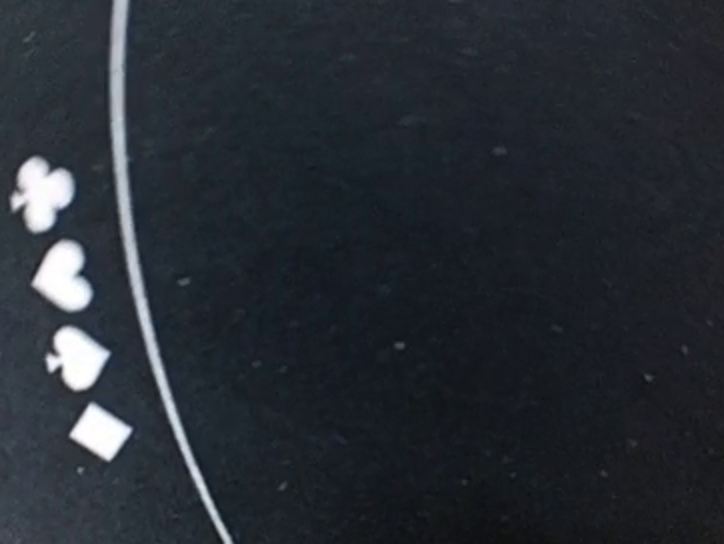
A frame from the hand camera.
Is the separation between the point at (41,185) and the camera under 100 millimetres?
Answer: yes
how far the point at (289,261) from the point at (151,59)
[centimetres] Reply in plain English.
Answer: A string stretched from the point at (289,261) to the point at (151,59) would measure 3.0 centimetres.
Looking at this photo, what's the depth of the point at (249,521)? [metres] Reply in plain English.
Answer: The range from the camera to the point at (249,521) is 0.088 metres.
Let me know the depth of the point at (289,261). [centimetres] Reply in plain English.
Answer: From the viewpoint of this photo, the point at (289,261) is 8.1 centimetres away.
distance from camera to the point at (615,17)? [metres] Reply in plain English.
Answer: The camera sees the point at (615,17) at a depth of 0.072 metres.
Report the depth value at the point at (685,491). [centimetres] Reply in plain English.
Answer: The point at (685,491) appears at a camera distance of 8.2 centimetres.
